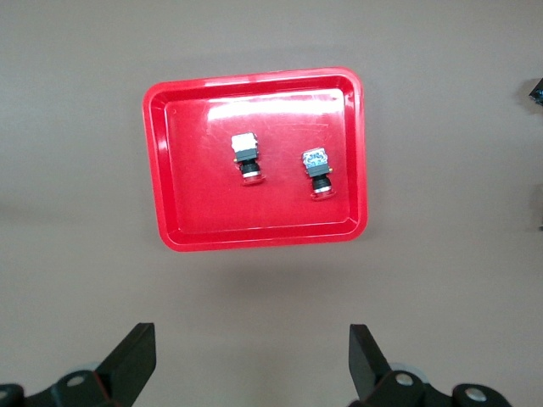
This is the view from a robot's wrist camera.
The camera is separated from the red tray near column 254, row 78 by 499 mm.
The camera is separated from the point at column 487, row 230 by 550 mm.
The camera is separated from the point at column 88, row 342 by 609 mm.
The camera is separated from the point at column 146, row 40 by 516 mm.
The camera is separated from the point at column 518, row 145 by 526 mm.
